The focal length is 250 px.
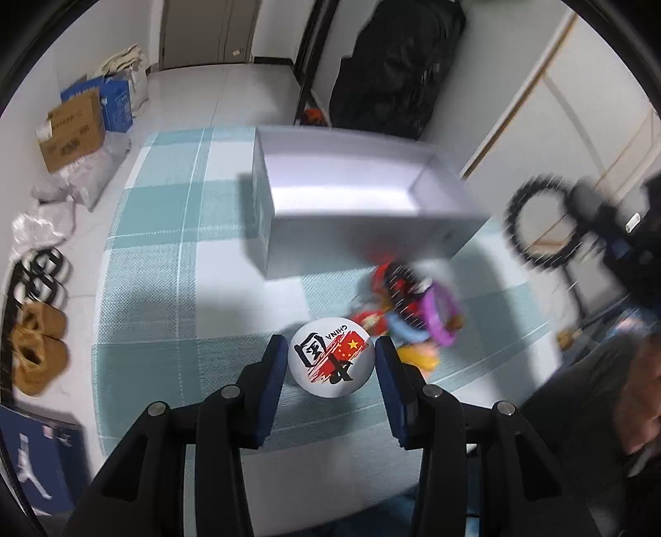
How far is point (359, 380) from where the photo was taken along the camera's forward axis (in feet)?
0.357

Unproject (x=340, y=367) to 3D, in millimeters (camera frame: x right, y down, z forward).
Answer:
(5, 39, 110)

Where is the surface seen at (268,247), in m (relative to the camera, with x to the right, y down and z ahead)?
(-0.034, -0.019, 0.140)

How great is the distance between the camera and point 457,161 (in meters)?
0.425

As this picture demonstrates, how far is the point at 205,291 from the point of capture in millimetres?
152

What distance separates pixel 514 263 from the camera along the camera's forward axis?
10.51 inches

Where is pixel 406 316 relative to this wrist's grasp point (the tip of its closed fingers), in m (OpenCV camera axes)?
(0.048, -0.013, 0.024)

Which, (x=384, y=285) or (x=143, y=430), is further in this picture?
(x=384, y=285)

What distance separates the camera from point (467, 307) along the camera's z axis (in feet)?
0.678

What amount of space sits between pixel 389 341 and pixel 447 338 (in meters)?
0.070

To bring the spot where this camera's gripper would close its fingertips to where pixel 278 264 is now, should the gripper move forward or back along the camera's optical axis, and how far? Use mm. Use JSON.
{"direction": "forward", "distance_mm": 26}

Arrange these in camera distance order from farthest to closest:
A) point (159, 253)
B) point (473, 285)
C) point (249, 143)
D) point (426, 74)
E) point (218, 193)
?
1. point (426, 74)
2. point (249, 143)
3. point (473, 285)
4. point (218, 193)
5. point (159, 253)

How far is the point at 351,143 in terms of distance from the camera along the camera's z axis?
19.5 centimetres

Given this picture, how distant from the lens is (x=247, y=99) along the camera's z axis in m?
1.127

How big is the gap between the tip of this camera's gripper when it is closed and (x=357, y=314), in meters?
0.034

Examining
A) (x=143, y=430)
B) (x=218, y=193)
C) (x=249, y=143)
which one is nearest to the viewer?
(x=143, y=430)

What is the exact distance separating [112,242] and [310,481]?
0.710ft

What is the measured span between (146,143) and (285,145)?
0.614ft

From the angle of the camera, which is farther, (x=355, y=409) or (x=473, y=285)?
(x=473, y=285)

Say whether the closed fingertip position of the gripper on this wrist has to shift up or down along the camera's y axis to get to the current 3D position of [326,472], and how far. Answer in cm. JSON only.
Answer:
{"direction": "down", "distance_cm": 7.5}

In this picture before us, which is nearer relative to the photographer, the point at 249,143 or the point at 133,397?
the point at 133,397

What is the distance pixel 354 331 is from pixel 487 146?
18.65 inches

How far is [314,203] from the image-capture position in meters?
0.215

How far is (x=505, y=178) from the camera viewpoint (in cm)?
46.1

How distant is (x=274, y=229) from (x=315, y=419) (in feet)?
0.355

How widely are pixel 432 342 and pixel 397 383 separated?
0.294 feet

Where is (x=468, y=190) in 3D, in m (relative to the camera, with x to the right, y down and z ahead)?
(0.127, -0.084, 0.198)
